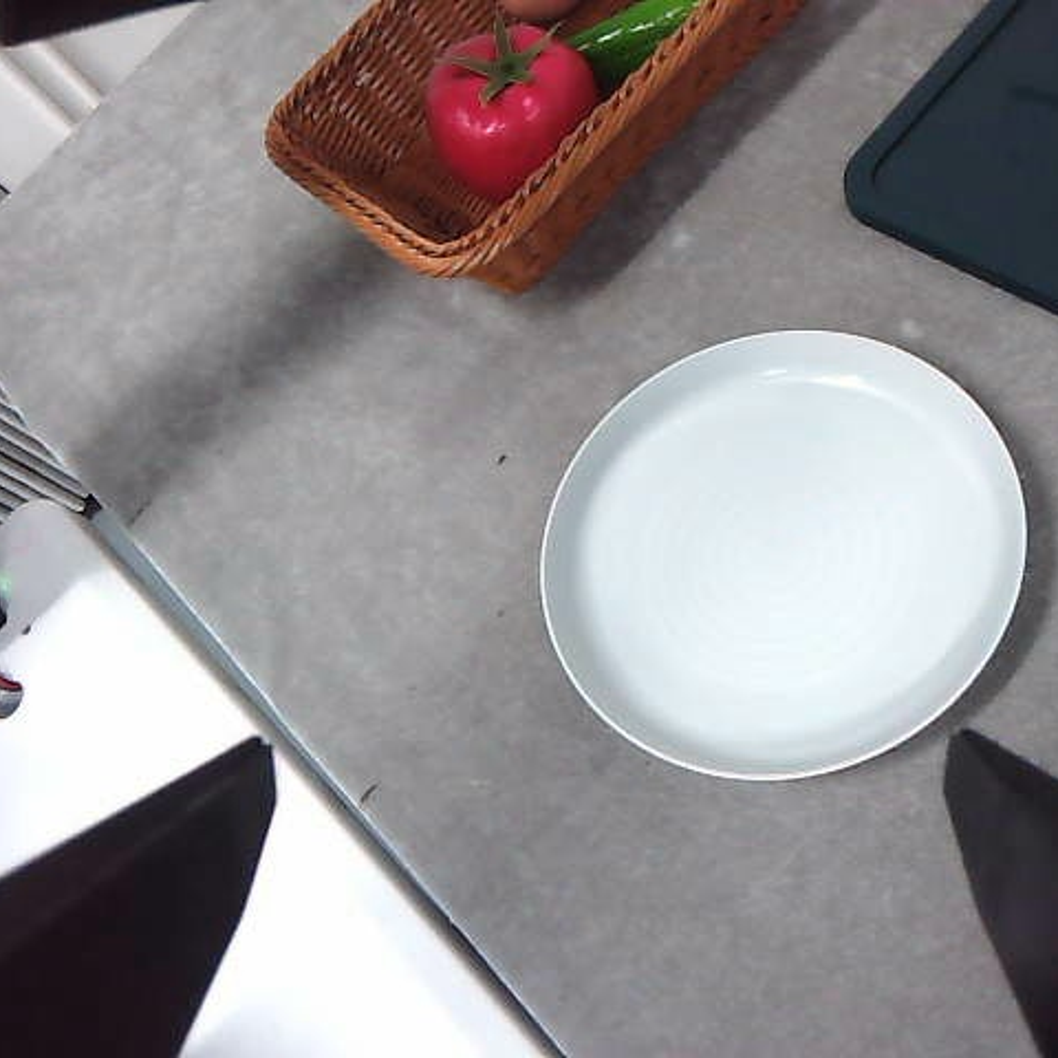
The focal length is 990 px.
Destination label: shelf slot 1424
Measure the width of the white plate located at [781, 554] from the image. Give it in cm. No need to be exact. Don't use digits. eighteen centimetres
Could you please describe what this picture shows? A gripper's two dark jaws are over a grey countertop with an empty white plate, a wicker basket holding a red tomato and a green vegetable, and part of a dark board at the right.
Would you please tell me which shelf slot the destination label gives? Shelf slot 1424
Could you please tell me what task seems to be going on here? It looks like a kitchen task, perhaps moving food between the basket and the plate.
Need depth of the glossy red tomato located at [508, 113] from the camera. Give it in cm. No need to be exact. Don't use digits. forty-six centimetres
